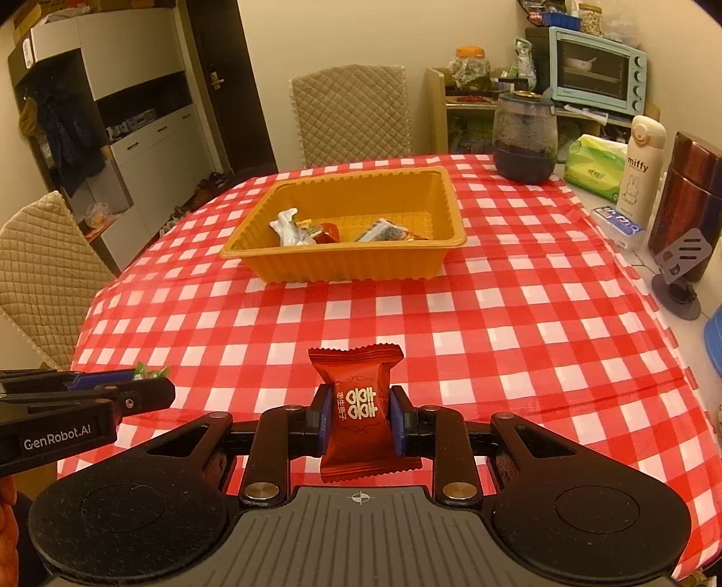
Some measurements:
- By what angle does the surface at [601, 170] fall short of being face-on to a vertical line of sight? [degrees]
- 66°
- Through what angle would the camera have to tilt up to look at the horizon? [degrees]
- 41°
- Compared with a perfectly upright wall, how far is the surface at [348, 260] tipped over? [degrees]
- 16°
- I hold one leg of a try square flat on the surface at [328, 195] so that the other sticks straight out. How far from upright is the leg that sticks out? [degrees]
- 74°
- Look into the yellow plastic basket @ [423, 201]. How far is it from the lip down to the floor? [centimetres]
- 6 centimeters
